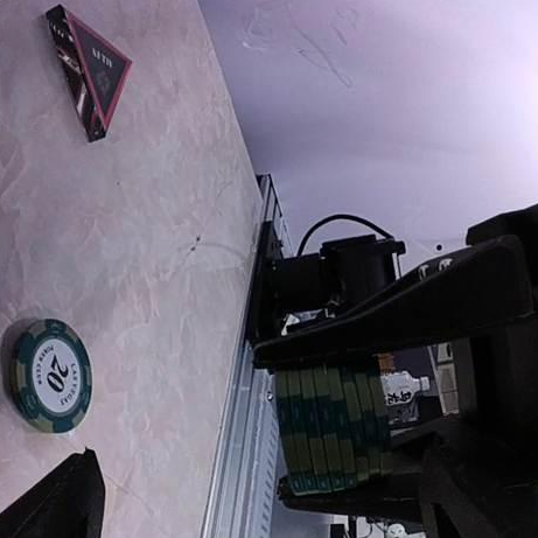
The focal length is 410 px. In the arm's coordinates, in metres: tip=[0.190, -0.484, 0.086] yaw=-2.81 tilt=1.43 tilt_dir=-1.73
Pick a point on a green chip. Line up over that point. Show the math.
Green chip: pixel (49, 365)
Where the gripper would land: (259, 476)
Error right in the image ~ -0.007 m
Error up in the image ~ 0.035 m
Image right, in the arm's axes = (cos(yaw), sin(yaw)) = (cos(-2.81), sin(-2.81)) = (-0.946, -0.326)
Image up, in the arm's axes = (-sin(yaw), cos(yaw)) = (0.326, -0.946)
Move = error right * image right + error up * image up = -0.007 * (-0.946, -0.326) + 0.035 * (0.326, -0.946) = (0.018, -0.031) m
Target = tip + move = (0.190, -0.484) + (0.018, -0.031) = (0.208, -0.515) m
Length of the move = sqrt(0.018**2 + (-0.031)**2) = 0.036 m
Lined up before the move (within 0.02 m)? 0.036 >= 0.02, so no
